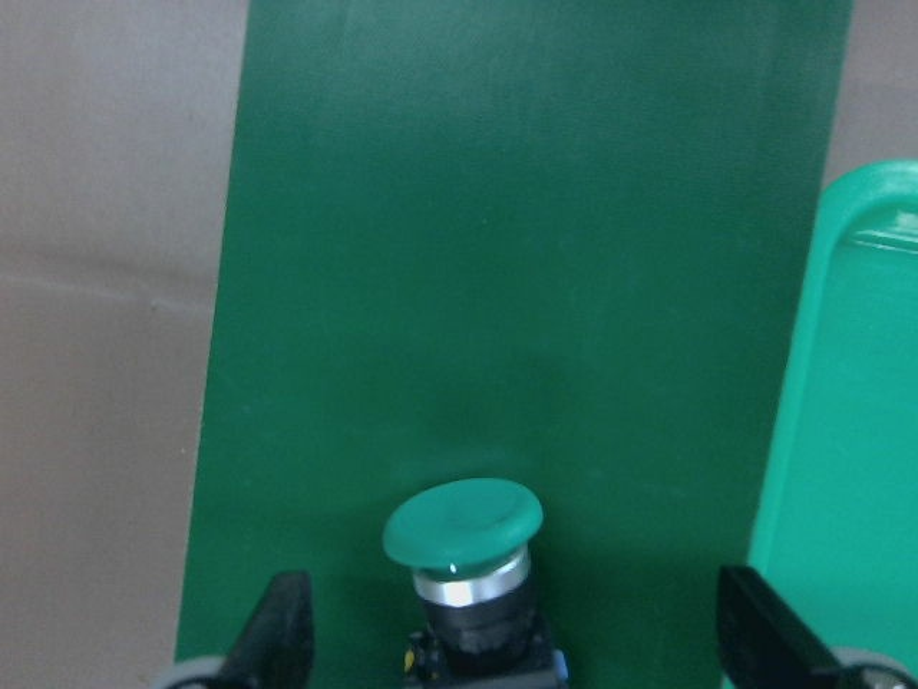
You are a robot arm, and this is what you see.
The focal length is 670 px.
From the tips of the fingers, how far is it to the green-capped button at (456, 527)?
My estimate: 2 cm.

